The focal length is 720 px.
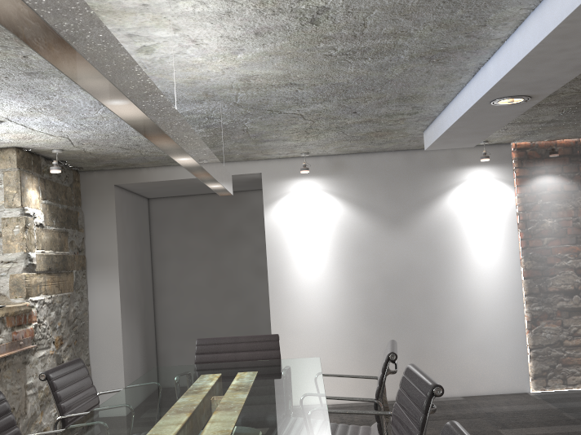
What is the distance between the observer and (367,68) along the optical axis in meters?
3.51

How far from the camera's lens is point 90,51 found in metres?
1.36

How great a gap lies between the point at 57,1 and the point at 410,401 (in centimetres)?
172

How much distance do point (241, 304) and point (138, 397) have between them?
4592 millimetres

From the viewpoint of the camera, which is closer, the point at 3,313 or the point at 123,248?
the point at 3,313

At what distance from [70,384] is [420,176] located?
3.87 m

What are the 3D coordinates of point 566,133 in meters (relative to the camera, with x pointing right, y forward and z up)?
(1.89, 4.97, 0.58)

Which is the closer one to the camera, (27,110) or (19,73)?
(19,73)

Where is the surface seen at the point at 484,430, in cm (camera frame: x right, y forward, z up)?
(133, 494, -146)

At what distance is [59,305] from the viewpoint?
5.55 meters

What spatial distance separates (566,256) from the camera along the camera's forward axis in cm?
511

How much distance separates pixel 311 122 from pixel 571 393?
269 centimetres

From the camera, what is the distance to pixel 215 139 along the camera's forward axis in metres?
5.20

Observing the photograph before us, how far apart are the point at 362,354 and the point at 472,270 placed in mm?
1187

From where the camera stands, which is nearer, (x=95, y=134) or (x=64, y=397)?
(x=64, y=397)

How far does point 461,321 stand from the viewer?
619cm

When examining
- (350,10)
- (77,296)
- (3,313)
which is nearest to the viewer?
(350,10)

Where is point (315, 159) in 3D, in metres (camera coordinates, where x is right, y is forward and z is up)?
(0.22, 6.31, 0.51)

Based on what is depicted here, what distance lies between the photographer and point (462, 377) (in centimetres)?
616

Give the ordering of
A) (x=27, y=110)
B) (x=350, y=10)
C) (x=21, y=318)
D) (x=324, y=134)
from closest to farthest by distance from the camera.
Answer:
1. (x=350, y=10)
2. (x=27, y=110)
3. (x=21, y=318)
4. (x=324, y=134)

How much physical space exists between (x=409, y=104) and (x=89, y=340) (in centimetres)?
353

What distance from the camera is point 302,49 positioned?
3137mm

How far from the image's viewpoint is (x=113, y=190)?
20.8ft
